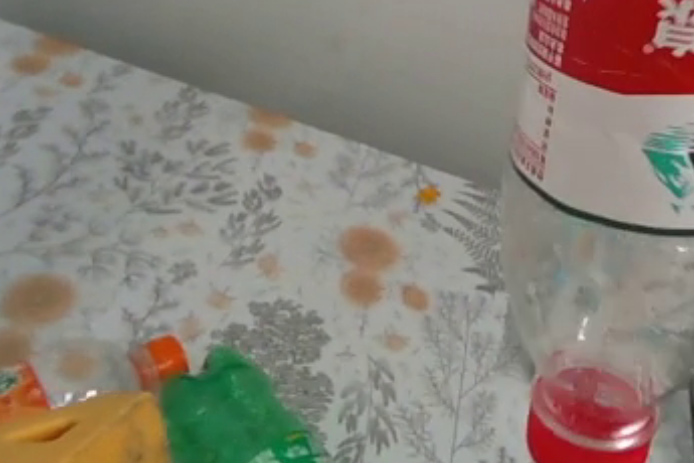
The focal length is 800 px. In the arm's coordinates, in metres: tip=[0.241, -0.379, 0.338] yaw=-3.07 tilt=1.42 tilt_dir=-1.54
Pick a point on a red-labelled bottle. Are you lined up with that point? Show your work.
Red-labelled bottle: pixel (664, 71)
Going straight down, the gripper lands: below the image
Gap right in the image: about 0.027 m
Gap up in the image: about 0.060 m
Image right, in the arm's axes = (cos(yaw), sin(yaw)) = (cos(-3.07), sin(-3.07)) = (-0.997, -0.072)
Image up, in the arm's axes = (-sin(yaw), cos(yaw)) = (0.072, -0.997)
Move = gap right * image right + gap up * image up = 0.027 * (-0.997, -0.072) + 0.060 * (0.072, -0.997) = (-0.023, -0.062) m
New position = tip + move = (0.241, -0.379) + (-0.023, -0.062) = (0.218, -0.441) m
Distance to move = sqrt((-0.023)^2 + (-0.062)^2) = 0.066 m
Lined up (within 0.02 m)? 0.066 >= 0.02, so no
